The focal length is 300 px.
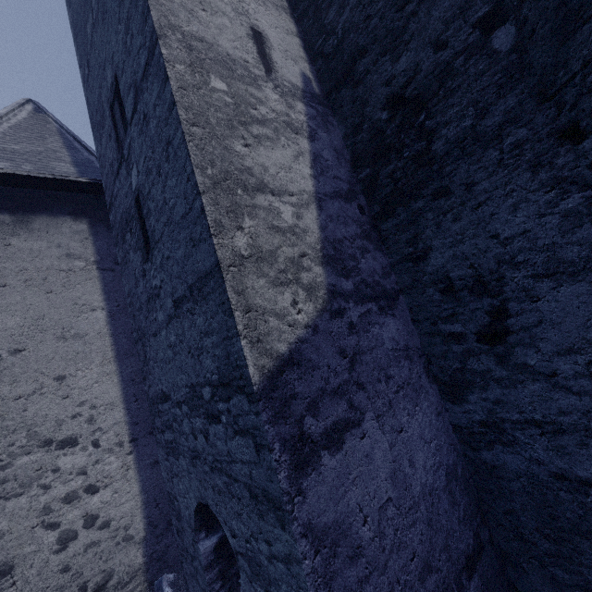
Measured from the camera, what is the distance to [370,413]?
2.82 metres

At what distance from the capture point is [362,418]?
8.97 ft

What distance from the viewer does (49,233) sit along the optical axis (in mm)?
5301

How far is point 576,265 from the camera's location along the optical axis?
257cm

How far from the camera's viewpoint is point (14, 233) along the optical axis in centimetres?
500

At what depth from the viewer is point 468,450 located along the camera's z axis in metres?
3.46

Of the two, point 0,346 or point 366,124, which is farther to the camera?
point 0,346

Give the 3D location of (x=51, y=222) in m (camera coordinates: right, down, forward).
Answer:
(-4.44, -1.33, 5.37)

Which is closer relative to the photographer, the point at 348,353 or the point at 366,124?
the point at 348,353

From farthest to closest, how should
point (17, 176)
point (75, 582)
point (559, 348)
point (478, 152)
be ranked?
point (17, 176) > point (75, 582) > point (478, 152) > point (559, 348)

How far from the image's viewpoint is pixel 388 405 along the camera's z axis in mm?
3002

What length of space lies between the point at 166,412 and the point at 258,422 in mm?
2413

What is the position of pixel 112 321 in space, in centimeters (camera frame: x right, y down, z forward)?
(-340, 47, 548)

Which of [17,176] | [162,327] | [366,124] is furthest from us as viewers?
[17,176]

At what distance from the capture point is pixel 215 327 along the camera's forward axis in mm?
2551

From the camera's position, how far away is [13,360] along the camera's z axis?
14.9ft

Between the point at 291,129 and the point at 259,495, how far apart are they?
3.81 m

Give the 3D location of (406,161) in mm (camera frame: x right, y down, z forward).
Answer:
(1346, -1638, 3604)

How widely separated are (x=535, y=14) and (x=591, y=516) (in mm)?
4419

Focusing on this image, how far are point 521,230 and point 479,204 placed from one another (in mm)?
472

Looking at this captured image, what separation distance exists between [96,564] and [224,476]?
3.63 m

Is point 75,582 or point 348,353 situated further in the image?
point 75,582

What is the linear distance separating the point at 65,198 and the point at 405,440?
6936mm
